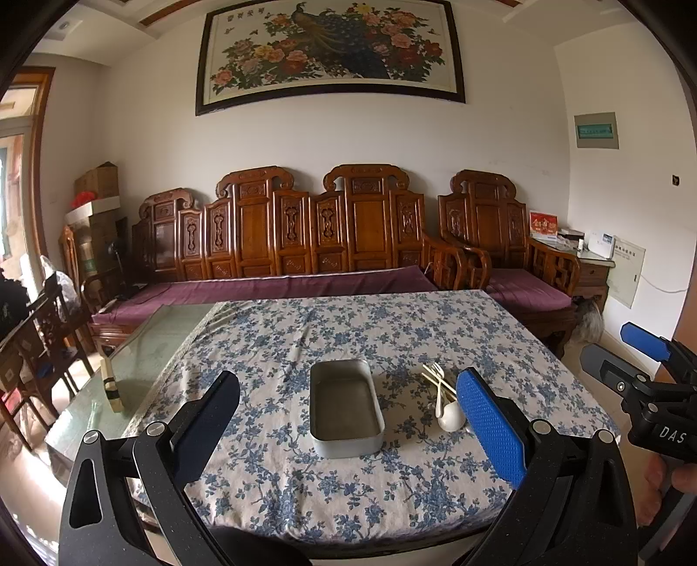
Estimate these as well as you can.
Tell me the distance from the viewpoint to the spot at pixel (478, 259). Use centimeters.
118.6 centimeters.
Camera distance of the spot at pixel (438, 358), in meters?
0.630 meters.
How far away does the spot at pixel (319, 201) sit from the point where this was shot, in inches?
60.4 inches.
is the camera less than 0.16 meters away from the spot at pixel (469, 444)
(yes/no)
No.
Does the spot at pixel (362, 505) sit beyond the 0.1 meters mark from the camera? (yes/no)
Yes.
